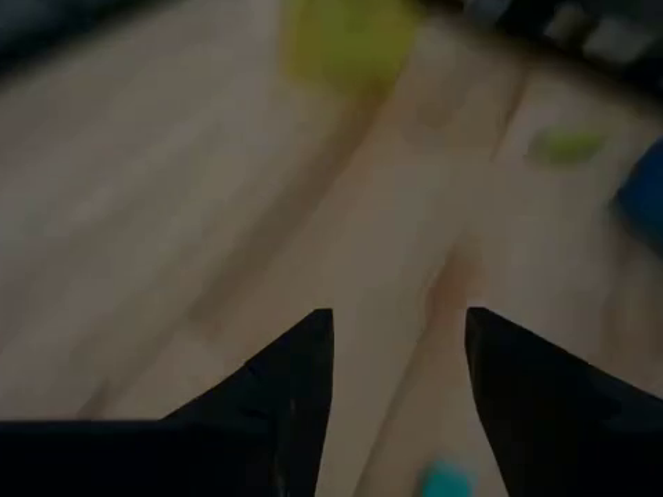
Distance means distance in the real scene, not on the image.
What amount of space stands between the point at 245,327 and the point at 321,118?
0.236 m

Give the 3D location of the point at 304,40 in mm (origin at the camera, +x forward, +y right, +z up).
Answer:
(444, -26, 205)

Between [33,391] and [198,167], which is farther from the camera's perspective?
[198,167]

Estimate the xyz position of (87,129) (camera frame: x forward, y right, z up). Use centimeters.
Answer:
(37.4, -19.7, 9.7)

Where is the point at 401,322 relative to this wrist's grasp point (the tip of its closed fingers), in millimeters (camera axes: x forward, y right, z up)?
(202, 32, -32)

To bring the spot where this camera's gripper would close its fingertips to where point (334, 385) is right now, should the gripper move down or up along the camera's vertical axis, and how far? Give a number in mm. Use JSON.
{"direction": "down", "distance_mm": 64}

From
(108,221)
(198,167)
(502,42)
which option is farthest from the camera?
(502,42)

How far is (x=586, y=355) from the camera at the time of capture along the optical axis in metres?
0.319

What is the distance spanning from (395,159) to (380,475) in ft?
0.902

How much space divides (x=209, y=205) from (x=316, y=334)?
0.278m

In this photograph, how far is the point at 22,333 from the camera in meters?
0.265

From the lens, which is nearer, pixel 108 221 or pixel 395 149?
pixel 108 221

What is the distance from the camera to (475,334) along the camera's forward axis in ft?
0.310

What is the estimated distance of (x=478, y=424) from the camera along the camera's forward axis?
27.4 centimetres

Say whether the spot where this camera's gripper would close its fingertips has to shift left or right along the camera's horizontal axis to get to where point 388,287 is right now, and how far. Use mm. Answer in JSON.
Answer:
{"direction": "right", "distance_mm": 25}

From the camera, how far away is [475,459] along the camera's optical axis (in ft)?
0.854

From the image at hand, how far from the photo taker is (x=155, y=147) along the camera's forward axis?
0.376 m

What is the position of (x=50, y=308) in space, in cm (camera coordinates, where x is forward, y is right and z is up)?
(27.6, -16.8, -3.6)

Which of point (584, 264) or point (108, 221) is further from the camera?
point (584, 264)

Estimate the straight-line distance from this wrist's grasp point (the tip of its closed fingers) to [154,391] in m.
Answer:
0.198

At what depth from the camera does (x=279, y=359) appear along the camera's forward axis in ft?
0.253

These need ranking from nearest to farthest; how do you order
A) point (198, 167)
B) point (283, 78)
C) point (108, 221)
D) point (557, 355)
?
1. point (557, 355)
2. point (108, 221)
3. point (198, 167)
4. point (283, 78)

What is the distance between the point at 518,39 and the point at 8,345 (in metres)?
0.641

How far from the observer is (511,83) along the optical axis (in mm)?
551

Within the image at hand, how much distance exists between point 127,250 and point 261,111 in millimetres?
191

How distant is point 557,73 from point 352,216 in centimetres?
41.7

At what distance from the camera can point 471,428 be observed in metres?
0.271
